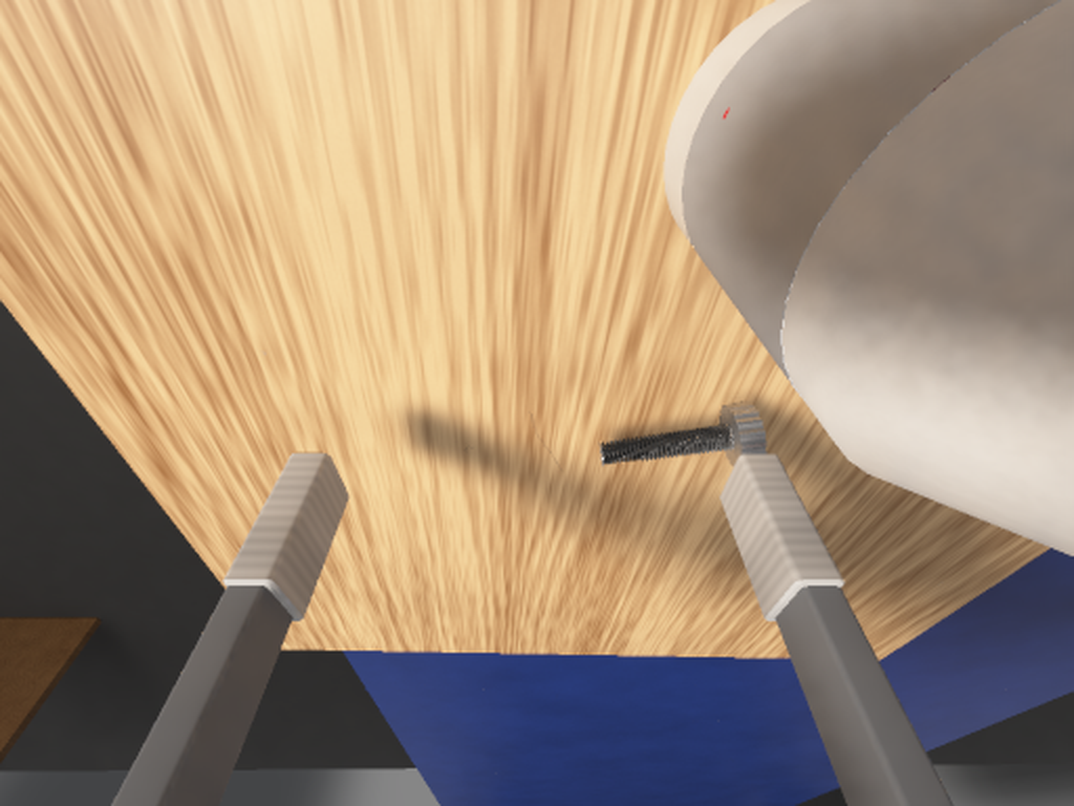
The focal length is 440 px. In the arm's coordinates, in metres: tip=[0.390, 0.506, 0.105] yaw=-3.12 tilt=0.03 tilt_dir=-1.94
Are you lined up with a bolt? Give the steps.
Bolt: pixel (726, 437)
Spot straight below the gripper: (534, 404)
Error right in the image ≈ 0.056 m
Error up in the image ≈ -0.002 m
Image right, in the arm's axes = (cos(yaw), sin(yaw)) = (cos(-3.12), sin(-3.12)) = (-1.000, -0.022)
Image up, in the arm's axes = (-sin(yaw), cos(yaw)) = (0.022, -1.000)
Move = error right · image right + error up · image up = 0.056 · (-1.000, -0.022) + (-0.002) · (0.022, -1.000) = (-0.056, 0.001) m
Goal = tip + move = (0.390, 0.506) + (-0.056, 0.001) = (0.334, 0.507) m
Length of the move = √((-0.056)² + 0.001²) = 0.056 m
Lined up (within 0.02 m)? 0.056 ≥ 0.02, so no
